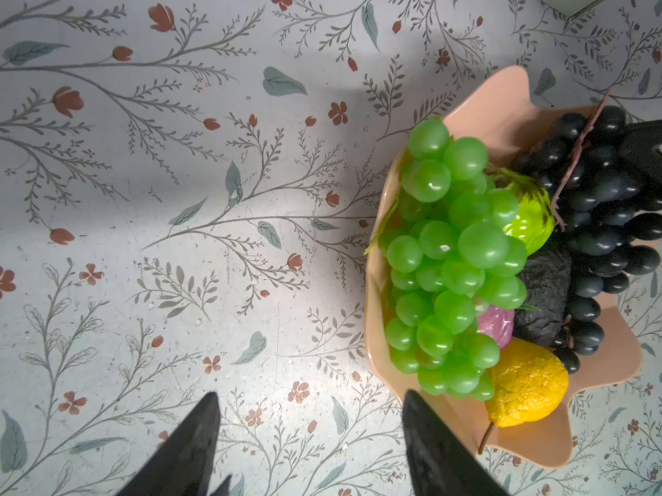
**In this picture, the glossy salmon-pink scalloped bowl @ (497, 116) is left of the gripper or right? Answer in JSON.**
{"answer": "right"}

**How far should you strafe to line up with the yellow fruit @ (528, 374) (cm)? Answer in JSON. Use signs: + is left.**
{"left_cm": -14.5}

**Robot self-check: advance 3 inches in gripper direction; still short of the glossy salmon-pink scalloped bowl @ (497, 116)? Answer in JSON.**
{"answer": true}

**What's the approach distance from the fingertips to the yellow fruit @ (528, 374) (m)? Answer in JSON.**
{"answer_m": 0.066}

